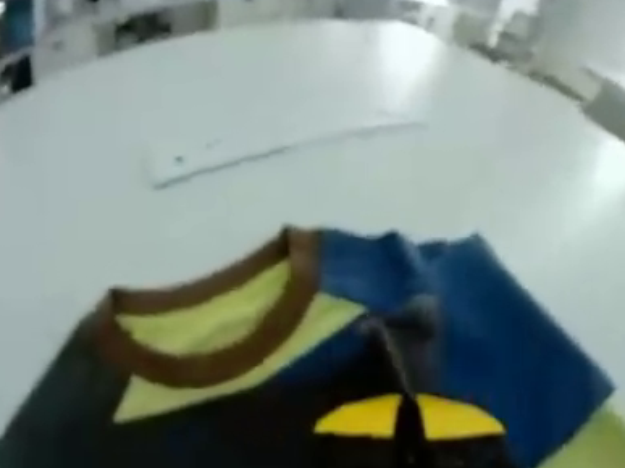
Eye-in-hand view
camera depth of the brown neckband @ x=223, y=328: 0.179 m
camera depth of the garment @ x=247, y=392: 0.154 m
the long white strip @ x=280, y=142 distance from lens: 0.320 m
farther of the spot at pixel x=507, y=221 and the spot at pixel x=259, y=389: the spot at pixel x=507, y=221
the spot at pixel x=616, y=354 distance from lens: 0.155 m
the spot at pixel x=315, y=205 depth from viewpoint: 0.257 m
